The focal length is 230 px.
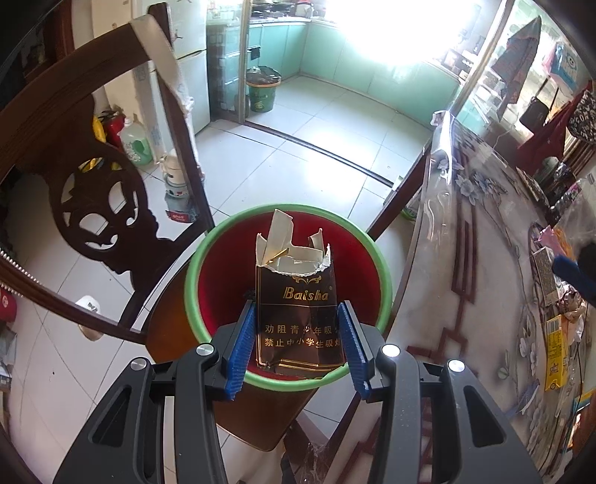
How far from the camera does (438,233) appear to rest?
25.1 centimetres

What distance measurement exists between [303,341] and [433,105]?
2702 millimetres

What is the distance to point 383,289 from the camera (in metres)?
0.264

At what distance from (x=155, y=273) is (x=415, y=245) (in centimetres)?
47.4

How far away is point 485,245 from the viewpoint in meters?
0.249

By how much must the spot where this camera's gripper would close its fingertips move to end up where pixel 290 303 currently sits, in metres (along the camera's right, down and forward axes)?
(-0.004, -0.008, -0.015)

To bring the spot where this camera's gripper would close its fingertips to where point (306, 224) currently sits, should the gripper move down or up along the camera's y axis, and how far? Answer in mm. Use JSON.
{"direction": "up", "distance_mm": 73}

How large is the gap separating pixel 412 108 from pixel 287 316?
106.91 inches

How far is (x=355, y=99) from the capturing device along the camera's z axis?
1.978 m

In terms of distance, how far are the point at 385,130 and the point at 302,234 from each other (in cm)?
191.0

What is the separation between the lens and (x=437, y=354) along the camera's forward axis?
17.0 cm

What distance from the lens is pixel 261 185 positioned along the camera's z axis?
3.965 ft

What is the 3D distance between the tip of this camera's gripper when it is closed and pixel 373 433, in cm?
13.5

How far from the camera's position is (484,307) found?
201 mm

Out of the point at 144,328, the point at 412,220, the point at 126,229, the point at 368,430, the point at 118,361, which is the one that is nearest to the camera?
the point at 368,430

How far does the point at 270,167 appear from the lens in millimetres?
1286

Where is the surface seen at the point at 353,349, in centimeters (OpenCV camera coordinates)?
(2.3, 4.0, 8.6)

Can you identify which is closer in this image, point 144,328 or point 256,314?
point 256,314

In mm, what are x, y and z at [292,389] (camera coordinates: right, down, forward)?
(-6, 145, 208)

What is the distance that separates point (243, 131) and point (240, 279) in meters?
1.396

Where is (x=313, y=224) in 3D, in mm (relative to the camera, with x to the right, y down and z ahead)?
(21, -38, 330)

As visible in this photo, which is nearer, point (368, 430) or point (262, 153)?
point (368, 430)

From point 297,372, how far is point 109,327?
0.430 meters

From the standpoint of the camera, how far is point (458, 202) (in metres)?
0.277

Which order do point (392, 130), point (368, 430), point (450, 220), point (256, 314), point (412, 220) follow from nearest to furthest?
point (256, 314), point (368, 430), point (450, 220), point (412, 220), point (392, 130)

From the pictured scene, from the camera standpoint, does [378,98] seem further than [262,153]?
Yes

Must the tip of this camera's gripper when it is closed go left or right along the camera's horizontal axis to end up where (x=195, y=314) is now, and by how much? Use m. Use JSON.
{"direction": "left", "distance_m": 0.110}
